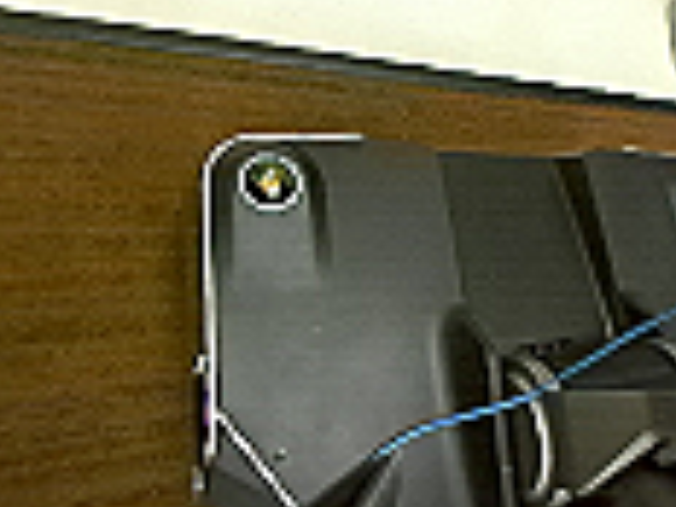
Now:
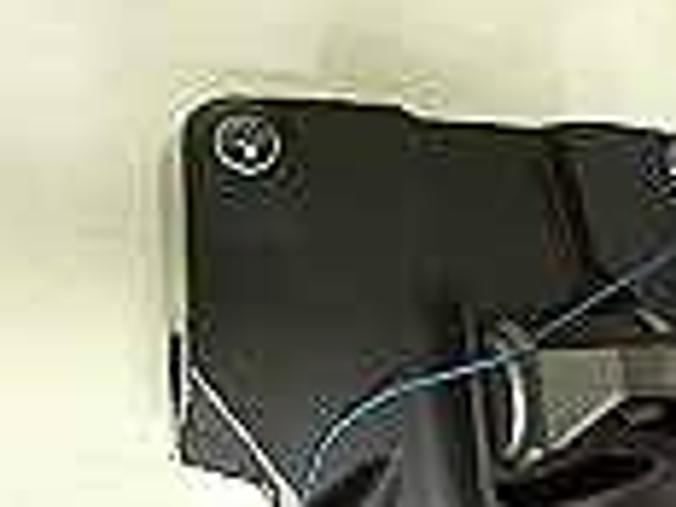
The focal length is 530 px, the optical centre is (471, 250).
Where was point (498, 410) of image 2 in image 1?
[522, 451]
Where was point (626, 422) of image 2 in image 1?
[655, 464]
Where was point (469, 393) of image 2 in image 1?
[492, 433]
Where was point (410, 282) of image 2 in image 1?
[433, 318]
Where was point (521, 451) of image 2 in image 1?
[549, 495]
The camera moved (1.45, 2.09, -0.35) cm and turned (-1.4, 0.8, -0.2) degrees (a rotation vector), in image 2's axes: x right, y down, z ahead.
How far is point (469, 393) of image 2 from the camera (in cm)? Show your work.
In image 1: (492, 433)
Lens distortion: small
Without the rotation = (492, 433) rotated by (1.4, -0.8, 0.2) degrees = (484, 419)
Disparity in y = 419 − 393 = 26 px
Pixels from centre = 419 − 250 = 169 px
Depth = (focal length × move down − pixels from centre × move ahead) / disparity = (530 × 2.09 − 169 × (-0.35)) / 26 = (1107.7 − (-59.15)) / 26 = 1166.85 / 26 = 44.9 cm
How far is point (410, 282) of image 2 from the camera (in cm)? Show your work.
In image 1: (433, 318)
Lens distortion: small
Without the rotation = (433, 318) rotated by (1.4, -0.8, 0.2) degrees = (425, 305)
Disparity in y = 305 − 282 = 23 px
Pixels from centre = 305 − 250 = 55 px
Depth = (focal length × move down − pixels from centre × move ahead) / disparity = (530 × 2.09 − 55 × (-0.35)) / 23 = (1107.7 − (-19.25)) / 23 = 1126.95 / 23 = 49.0 cm
